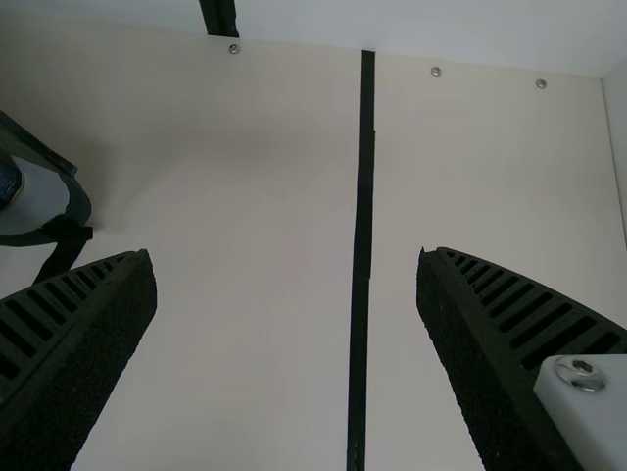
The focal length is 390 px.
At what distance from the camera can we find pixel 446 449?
1.210 ft

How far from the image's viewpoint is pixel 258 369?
0.377 m

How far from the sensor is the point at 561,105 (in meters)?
0.491

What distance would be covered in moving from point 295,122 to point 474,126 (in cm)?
22.1

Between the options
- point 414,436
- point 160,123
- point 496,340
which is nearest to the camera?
point 496,340

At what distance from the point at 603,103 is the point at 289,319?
19.27 inches

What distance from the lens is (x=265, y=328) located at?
15.29 inches

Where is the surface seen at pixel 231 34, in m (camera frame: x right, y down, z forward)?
(-0.104, -0.251, 0.480)

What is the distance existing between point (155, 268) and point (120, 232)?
0.055m

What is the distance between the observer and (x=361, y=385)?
14.96 inches

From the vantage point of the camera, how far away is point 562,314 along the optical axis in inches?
3.12

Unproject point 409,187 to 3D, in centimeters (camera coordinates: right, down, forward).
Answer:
(10.9, -5.4, 44.3)

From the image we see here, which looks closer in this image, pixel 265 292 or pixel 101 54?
pixel 265 292

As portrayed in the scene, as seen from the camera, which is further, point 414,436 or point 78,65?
point 78,65

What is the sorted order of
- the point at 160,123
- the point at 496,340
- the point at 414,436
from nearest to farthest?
the point at 496,340 < the point at 414,436 < the point at 160,123

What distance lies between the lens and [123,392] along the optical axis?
0.362 metres

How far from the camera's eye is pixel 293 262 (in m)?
0.409

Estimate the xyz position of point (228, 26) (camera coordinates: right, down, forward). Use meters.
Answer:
(-0.104, -0.255, 0.467)

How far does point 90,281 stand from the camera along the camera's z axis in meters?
0.094

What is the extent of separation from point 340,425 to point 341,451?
23mm

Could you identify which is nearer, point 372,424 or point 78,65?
point 372,424

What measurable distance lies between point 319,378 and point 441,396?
123 mm

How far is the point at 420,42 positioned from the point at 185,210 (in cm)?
34.9
